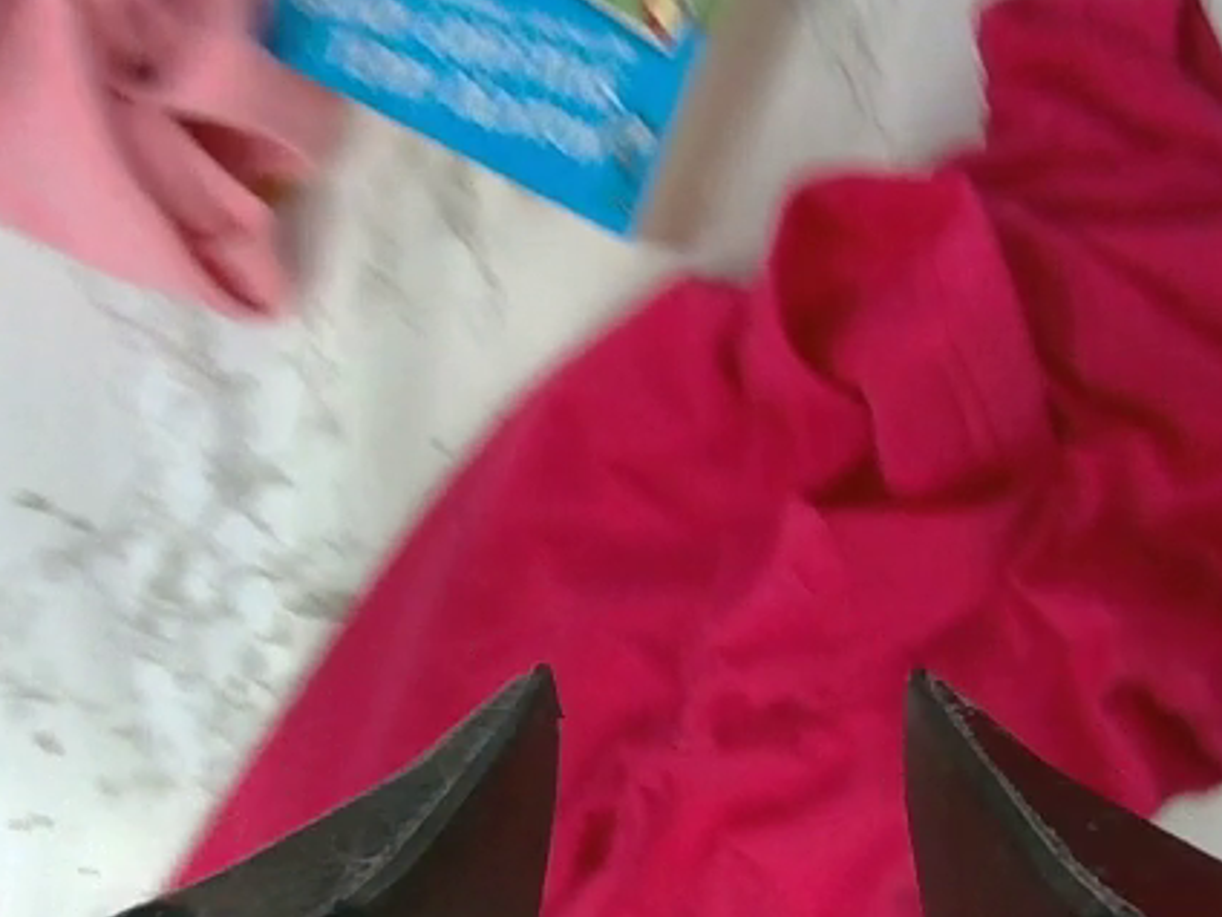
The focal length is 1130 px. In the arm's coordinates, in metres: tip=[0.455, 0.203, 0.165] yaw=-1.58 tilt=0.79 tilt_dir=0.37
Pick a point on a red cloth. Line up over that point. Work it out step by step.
Red cloth: pixel (1030, 433)
Spot straight below the gripper: (908, 566)
Gap right in the picture ≈ 0.027 m
Gap up in the picture ≈ 0.030 m
Picture right, in the arm's axes = (cos(yaw), sin(yaw)) = (cos(-1.58), sin(-1.58)) = (-0.009, -1.000)
Picture up, in the arm's axes = (-sin(yaw), cos(yaw)) = (1.000, -0.009)
Move = gap right × picture right + gap up × picture up = 0.027 × (-0.009, -1.000) + 0.030 × (1.000, -0.009) = (0.030, -0.027) m
Target = tip + move = (0.455, 0.203) + (0.030, -0.027) = (0.485, 0.176) m
Length of the move = √(0.030² + (-0.027)²) = 0.040 m
Lined up before the move (within 0.02 m)? 0.040 ≥ 0.02, so no
